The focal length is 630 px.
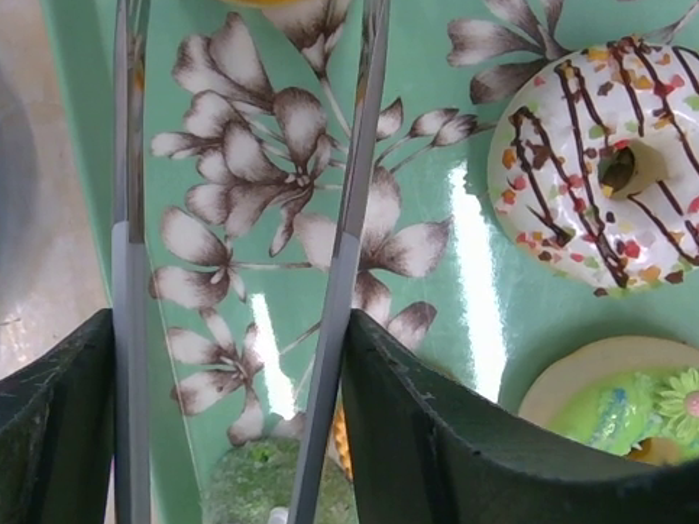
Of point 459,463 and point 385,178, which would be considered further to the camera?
point 385,178

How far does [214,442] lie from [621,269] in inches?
5.71

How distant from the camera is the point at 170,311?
0.215 m

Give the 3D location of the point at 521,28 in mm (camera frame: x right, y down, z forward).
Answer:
(51, -71, 196)

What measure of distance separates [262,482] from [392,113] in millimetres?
127

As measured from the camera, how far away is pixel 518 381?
0.222m

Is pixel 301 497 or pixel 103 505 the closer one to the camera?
pixel 103 505

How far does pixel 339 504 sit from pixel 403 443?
0.424ft

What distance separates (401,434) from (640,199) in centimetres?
12.0

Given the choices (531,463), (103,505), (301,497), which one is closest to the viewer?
(531,463)

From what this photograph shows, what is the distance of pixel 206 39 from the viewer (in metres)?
0.194

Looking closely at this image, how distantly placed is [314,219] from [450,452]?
138 millimetres

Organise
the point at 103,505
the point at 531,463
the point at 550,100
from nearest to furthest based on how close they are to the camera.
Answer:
the point at 531,463 < the point at 103,505 < the point at 550,100

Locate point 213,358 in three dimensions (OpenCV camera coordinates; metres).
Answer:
(-0.049, 0.034, 0.220)

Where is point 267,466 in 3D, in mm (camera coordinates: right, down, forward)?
(-28, 69, 212)

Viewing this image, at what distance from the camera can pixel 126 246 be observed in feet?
0.460

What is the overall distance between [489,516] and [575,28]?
171 mm

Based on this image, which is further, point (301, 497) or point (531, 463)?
point (301, 497)

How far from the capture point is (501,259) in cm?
21.2

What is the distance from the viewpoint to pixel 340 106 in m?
0.200

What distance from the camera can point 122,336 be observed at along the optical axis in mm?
128

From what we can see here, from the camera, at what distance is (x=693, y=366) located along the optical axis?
19.0 cm

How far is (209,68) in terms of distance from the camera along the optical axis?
0.196 m
